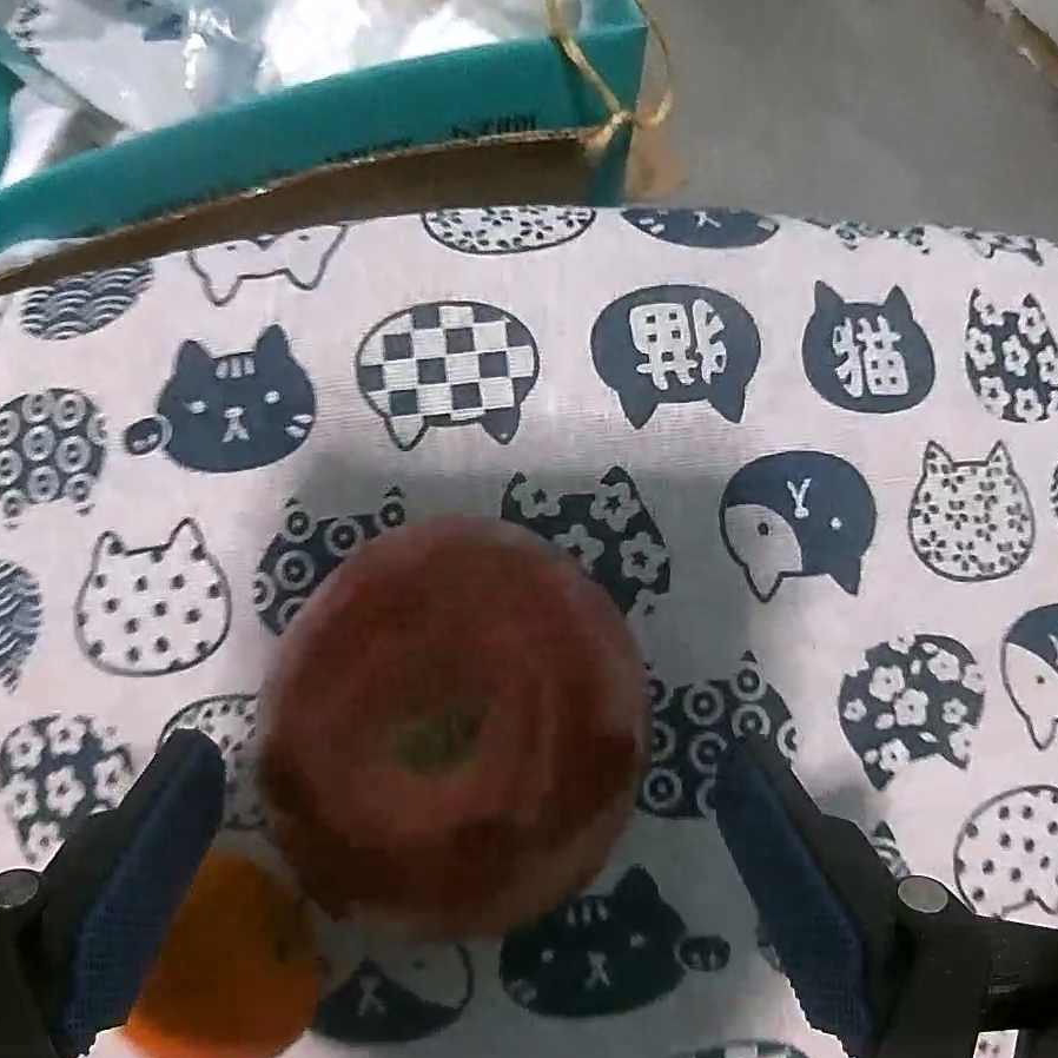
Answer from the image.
Q: 13 centimetres wide hole, the red apple pass or not
Reply YES or NO.
A: YES
Q: Which of the cat-print tablecloth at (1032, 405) and the orange is the camera farther from?
A: the cat-print tablecloth
Q: camera to the red apple distance pls
Roughly is fine. Don't use digits.
A: ten centimetres
